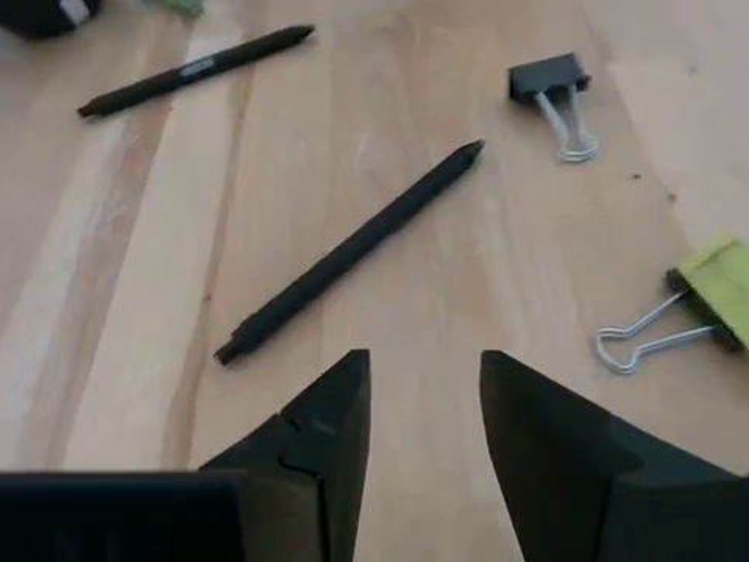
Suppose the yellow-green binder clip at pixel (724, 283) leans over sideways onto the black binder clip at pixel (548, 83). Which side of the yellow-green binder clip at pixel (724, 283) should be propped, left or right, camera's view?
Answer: left
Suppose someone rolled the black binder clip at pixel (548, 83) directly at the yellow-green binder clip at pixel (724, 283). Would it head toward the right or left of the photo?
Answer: right
